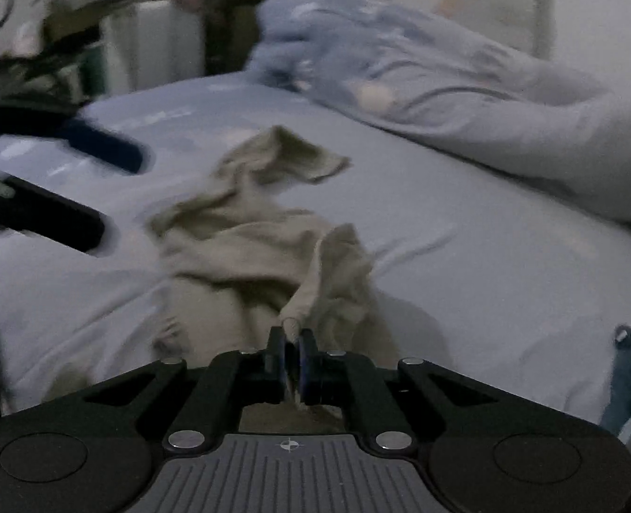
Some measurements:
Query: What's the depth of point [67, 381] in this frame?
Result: 21.7 centimeters.
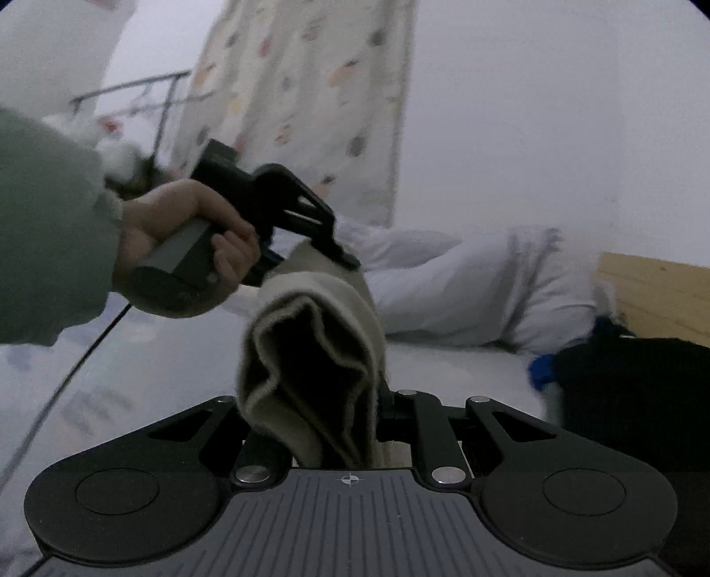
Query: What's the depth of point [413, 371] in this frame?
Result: 63.1 centimeters.
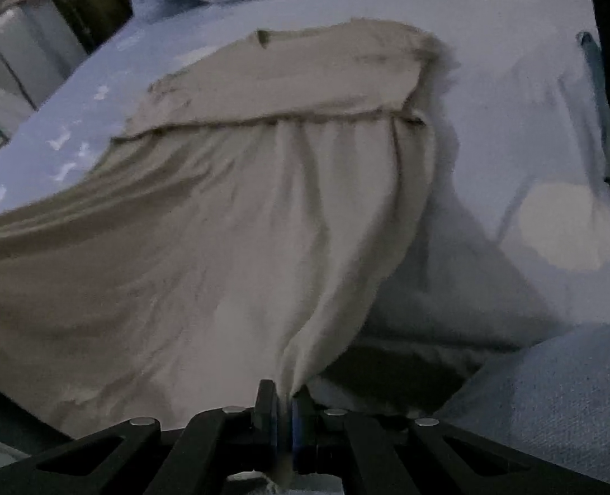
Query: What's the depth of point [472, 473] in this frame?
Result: 6.3 centimeters.
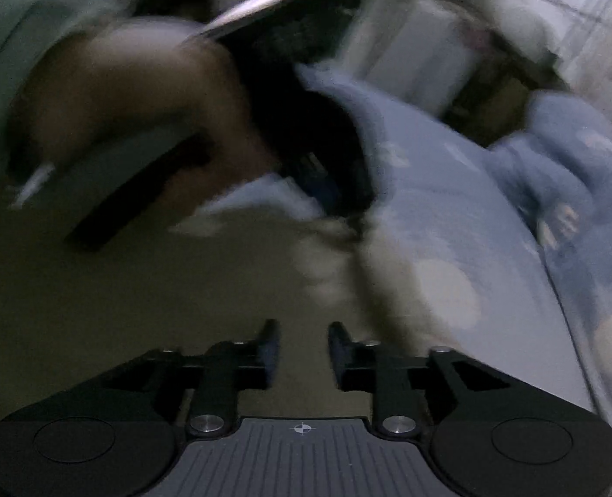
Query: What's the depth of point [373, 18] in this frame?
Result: 91.1 centimeters.
